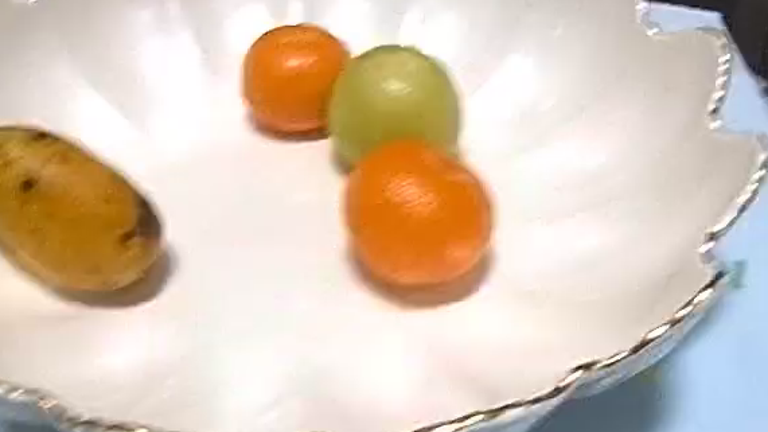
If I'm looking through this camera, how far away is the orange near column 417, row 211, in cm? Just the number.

23.8

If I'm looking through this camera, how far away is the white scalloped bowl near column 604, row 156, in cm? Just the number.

28.2

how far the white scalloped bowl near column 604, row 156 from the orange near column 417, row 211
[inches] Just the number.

3.4

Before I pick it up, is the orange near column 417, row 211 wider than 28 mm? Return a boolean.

True

